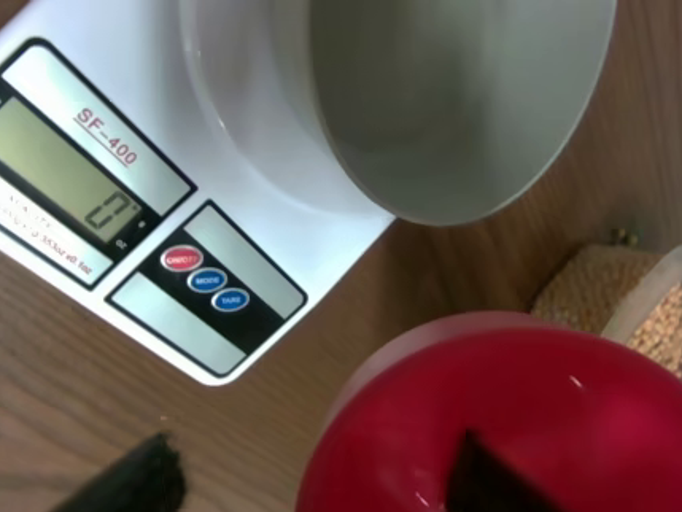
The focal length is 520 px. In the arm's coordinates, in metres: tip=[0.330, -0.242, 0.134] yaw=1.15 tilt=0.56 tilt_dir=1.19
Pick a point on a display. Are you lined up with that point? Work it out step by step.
Display: pixel (18, 137)
Where the gripper would land: (311, 469)
Error right in the picture ≈ -0.030 m
Error up in the picture ≈ 0.045 m
Picture right, in the arm's axes = (cos(yaw), sin(yaw)) = (cos(1.15), sin(1.15)) = (0.408, 0.913)
Picture up, in the arm's axes = (-sin(yaw), cos(yaw)) = (-0.913, 0.408)
Move = error right · picture right + error up · picture up = -0.030 · (0.408, 0.913) + 0.045 · (-0.913, 0.408) = (-0.053, -0.009) m
Goal = tip + move = (0.330, -0.242) + (-0.053, -0.009) = (0.277, -0.251) m
Length of the move = √((-0.053)² + (-0.009)²) = 0.054 m
Lined up (within 0.02 m)? 0.054 ≥ 0.02, so no
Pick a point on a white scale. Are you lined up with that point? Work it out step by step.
White scale: pixel (70, 148)
Where the gripper would land: (311, 469)
Error right in the picture ≈ -0.016 m
Error up in the picture ≈ 0.040 m
Picture right, in the arm's axes = (cos(yaw), sin(yaw)) = (cos(1.15), sin(1.15)) = (0.408, 0.913)
Picture up, in the arm's axes = (-sin(yaw), cos(yaw)) = (-0.913, 0.408)
Move = error right · picture right + error up · picture up = -0.016 · (0.408, 0.913) + 0.040 · (-0.913, 0.408) = (-0.043, 0.002) m
Goal = tip + move = (0.330, -0.242) + (-0.043, 0.002) = (0.287, -0.240) m
Length of the move = √((-0.043)² + 0.002²) = 0.043 m
Lined up (within 0.02 m)? 0.043 ≥ 0.02, so no
